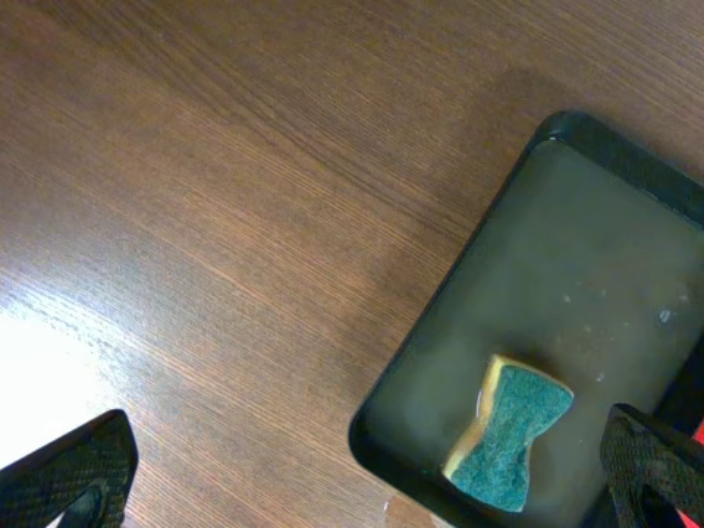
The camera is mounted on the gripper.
Looking through the camera, the yellow-and-green sponge at (511,437) is about 306 mm away.
A straight line from the spot at pixel (688,324) to the yellow-and-green sponge at (511,437) would be 154 mm long.
Measured from the camera, the farther of the spot at pixel (91,461) and the spot at pixel (668,145) is the spot at pixel (668,145).
